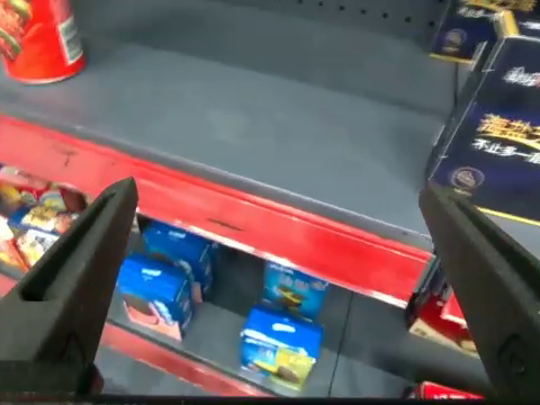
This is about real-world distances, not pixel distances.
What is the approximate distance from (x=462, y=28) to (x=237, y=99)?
244mm

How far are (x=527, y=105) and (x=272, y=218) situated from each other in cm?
14.9

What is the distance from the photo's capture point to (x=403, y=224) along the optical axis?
22.9cm

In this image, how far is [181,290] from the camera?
0.488m

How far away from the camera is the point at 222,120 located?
0.950ft

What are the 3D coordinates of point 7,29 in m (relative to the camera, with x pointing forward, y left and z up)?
(0.277, 0.206, 0.136)

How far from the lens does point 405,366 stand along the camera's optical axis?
0.577 meters

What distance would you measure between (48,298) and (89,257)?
0.013m

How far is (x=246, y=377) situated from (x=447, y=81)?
1.534 feet

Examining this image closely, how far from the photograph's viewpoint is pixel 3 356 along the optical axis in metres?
0.061

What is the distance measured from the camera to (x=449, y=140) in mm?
215

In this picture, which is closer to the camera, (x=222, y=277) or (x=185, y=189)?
(x=185, y=189)

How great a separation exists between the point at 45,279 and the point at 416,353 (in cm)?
62.4

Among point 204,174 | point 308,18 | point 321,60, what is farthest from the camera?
point 308,18

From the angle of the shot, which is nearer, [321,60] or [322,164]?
[322,164]

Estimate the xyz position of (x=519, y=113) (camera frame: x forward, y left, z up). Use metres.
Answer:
(0.191, -0.127, 0.046)

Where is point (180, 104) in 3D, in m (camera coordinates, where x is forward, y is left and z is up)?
(0.302, 0.075, 0.082)

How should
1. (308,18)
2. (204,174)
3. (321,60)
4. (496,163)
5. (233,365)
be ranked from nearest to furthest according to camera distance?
(496,163)
(204,174)
(321,60)
(308,18)
(233,365)

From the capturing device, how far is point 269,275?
0.566 meters

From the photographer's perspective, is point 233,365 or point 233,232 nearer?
point 233,232

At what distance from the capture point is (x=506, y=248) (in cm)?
9.2

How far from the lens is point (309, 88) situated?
0.331 metres

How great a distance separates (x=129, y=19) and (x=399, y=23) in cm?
31.4
